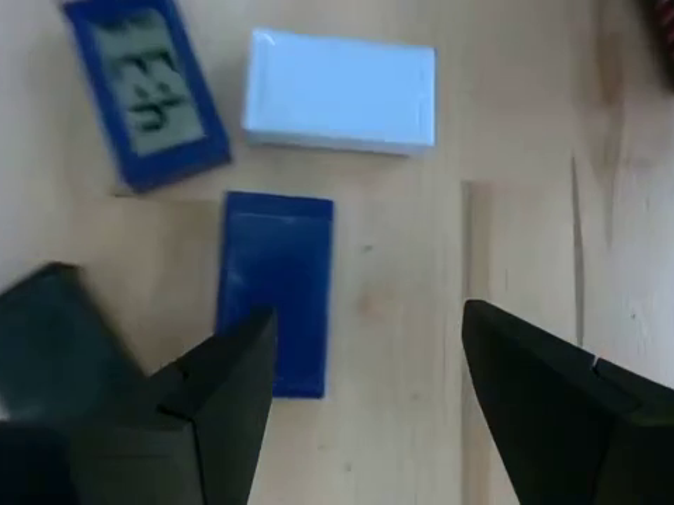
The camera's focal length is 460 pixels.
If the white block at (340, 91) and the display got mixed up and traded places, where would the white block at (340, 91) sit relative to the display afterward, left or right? left
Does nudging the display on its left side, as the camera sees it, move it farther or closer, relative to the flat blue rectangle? closer
